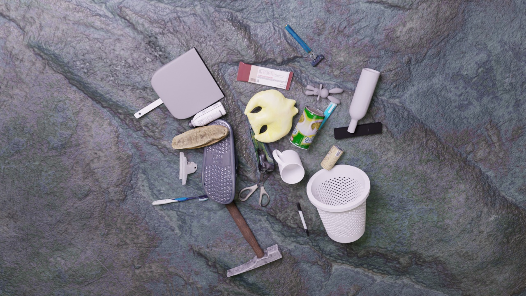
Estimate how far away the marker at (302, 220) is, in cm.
133.8
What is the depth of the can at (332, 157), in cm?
121.9
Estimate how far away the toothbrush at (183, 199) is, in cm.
126.6
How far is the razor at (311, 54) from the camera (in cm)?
106.0
